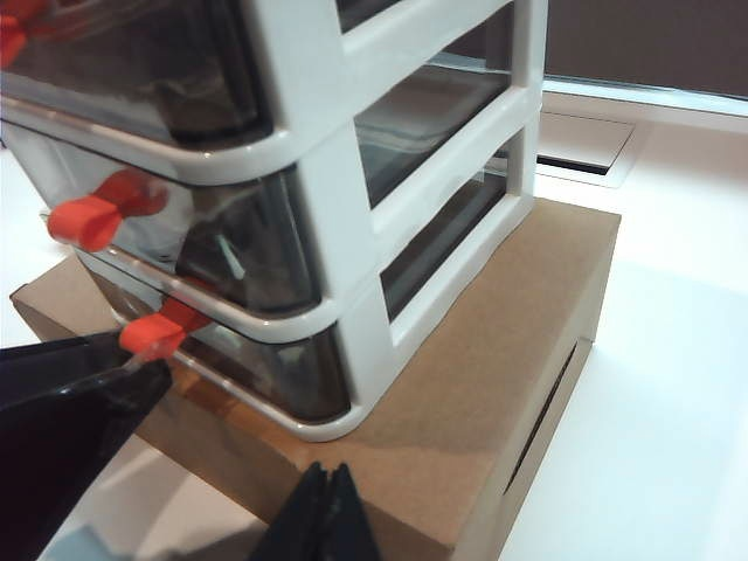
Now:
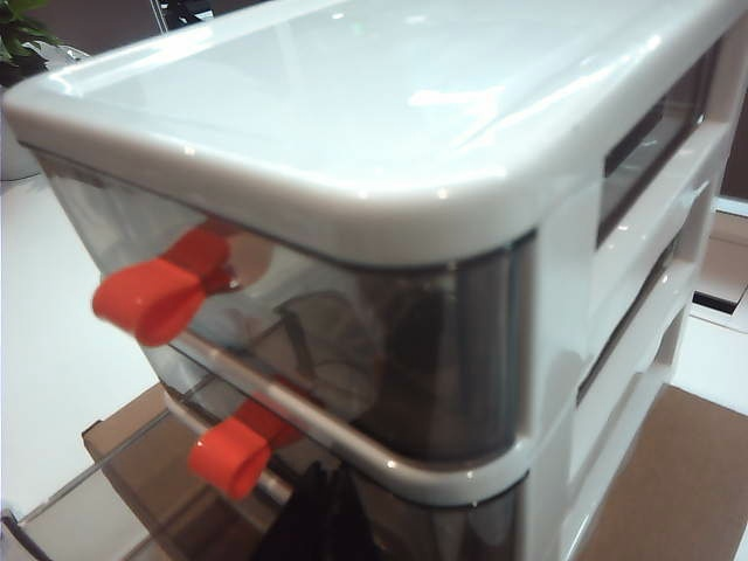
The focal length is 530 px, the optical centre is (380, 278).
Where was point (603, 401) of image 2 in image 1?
[456, 151]
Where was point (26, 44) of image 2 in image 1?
out of view
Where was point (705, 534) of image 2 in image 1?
[556, 286]
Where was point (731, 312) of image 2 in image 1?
[603, 173]
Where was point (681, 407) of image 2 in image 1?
[542, 209]
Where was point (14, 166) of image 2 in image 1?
out of view
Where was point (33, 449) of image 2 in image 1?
out of view
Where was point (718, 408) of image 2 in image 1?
[571, 206]
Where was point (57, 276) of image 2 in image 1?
out of view
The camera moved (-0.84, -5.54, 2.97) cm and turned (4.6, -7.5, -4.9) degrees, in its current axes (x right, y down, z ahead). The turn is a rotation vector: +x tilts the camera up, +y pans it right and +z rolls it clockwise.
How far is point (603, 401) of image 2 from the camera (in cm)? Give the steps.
In image 1: (456, 151)
Lens distortion: small
Corrected for the turn = (456, 151) rotated by (-4.6, 7.5, 4.9) degrees = (536, 202)
Disparity in y = 202 − 401 = -199 px
Pixels from centre = 202 − 278 = -76 px
Depth = (focal length × move down − pixels from centre × move ahead) ÷ disparity = (530 × (-5.54) − (-76) × 2.97) ÷ (-199) = (-2936.2 − (-225.72)) ÷ (-199) = -2710.48 ÷ (-199) = 13.6 cm
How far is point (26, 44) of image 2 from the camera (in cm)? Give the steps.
In image 1: out of view, so can't triangulate
Depth by eye ≈ 84.1 cm
